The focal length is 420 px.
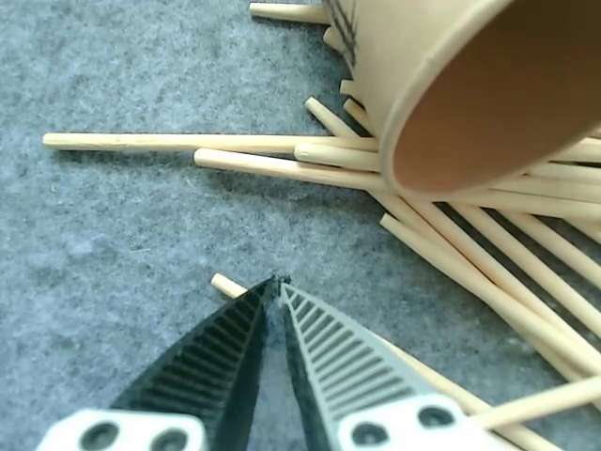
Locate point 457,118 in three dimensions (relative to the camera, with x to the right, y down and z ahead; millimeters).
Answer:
(45, -30, 121)

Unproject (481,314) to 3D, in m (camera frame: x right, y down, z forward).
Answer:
(0.057, 0.028, 0.132)

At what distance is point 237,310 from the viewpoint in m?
0.114

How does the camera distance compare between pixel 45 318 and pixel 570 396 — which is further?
pixel 45 318

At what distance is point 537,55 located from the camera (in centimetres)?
11.6

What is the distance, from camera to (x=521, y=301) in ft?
0.420

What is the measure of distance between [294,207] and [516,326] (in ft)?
0.252

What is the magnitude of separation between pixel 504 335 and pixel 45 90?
17.4 centimetres

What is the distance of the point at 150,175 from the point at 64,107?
4.0cm

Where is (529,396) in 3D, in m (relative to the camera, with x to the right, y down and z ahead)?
(0.070, 0.052, 0.129)

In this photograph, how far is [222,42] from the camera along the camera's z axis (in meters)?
0.148

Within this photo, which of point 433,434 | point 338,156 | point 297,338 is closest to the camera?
point 433,434

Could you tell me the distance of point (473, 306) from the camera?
13.3cm

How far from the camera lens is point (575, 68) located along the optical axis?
0.361 feet

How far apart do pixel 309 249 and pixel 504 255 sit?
0.061 m

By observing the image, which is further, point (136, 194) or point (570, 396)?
point (136, 194)

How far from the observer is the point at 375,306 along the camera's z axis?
13.5 centimetres

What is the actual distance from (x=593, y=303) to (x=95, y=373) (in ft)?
0.521

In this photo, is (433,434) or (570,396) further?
(570,396)

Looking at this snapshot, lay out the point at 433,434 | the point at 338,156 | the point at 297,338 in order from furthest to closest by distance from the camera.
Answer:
the point at 338,156
the point at 297,338
the point at 433,434

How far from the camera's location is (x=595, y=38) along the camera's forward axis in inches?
4.17

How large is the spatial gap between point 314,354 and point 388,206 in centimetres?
5.7

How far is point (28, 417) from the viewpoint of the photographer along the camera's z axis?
5.46 inches
